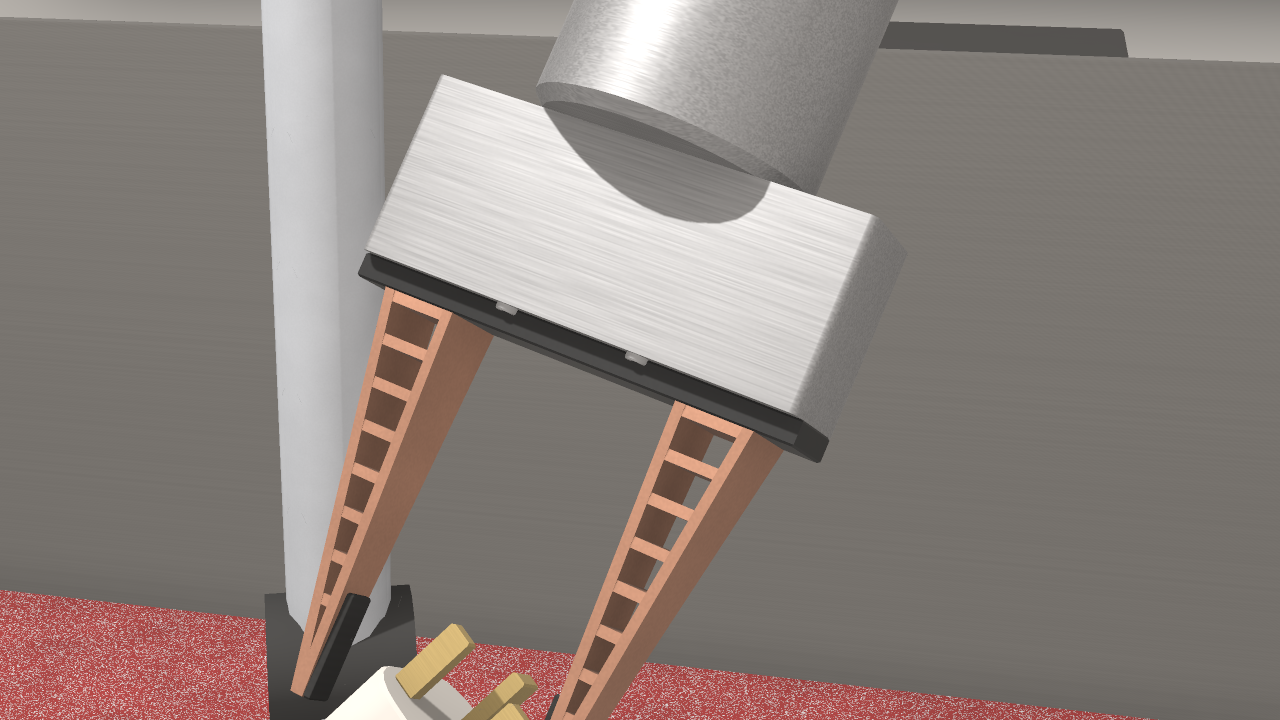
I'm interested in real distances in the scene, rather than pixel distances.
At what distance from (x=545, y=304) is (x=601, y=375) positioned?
0.021 m

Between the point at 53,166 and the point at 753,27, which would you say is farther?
the point at 53,166

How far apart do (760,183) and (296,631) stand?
541 millimetres

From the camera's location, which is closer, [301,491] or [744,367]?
[744,367]

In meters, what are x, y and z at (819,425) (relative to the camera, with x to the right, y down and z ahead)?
(0.038, 0.014, 0.388)

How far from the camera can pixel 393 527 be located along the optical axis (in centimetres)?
42.0

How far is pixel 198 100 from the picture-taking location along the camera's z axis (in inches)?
50.90

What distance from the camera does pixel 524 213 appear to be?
40.7 cm

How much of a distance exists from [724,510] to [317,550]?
49.1 cm

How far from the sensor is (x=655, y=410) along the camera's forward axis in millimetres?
1274

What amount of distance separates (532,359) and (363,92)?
21.03 inches

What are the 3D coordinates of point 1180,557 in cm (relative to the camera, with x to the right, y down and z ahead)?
(35.8, 13.1, 121.5)

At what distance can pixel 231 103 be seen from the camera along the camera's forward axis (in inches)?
50.69

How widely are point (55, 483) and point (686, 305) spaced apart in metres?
1.119

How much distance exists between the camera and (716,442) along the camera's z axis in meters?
1.270

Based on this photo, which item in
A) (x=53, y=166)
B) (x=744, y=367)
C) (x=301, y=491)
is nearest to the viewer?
(x=744, y=367)

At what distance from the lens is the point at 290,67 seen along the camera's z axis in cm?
75.3

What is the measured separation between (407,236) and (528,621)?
95.0cm

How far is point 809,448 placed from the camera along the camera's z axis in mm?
385

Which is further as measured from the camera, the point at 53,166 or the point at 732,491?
the point at 53,166

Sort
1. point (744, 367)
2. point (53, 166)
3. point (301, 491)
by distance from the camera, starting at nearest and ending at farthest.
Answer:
1. point (744, 367)
2. point (301, 491)
3. point (53, 166)

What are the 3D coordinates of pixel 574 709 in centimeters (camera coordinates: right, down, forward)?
(-1.4, 7.4, 38.9)

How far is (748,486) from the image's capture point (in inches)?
15.42
